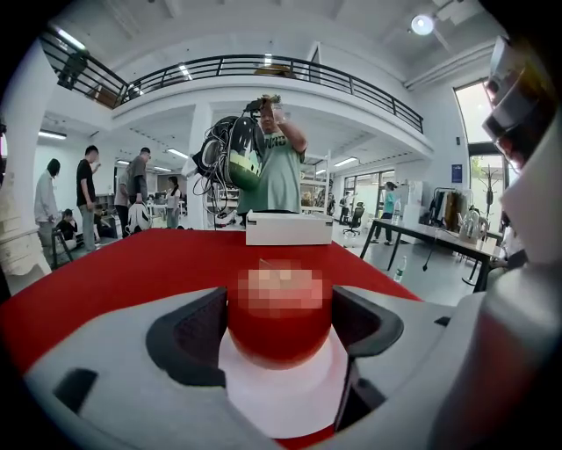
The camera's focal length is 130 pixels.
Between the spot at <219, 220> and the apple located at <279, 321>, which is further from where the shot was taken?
The spot at <219, 220>.
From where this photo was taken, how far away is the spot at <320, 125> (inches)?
97.3 in.
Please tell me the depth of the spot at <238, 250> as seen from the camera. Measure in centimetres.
30.5 cm.
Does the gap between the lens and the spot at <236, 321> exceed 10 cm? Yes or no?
No.
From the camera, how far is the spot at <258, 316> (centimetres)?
6.1 cm.
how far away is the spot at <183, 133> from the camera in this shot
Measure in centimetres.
264.2 cm.
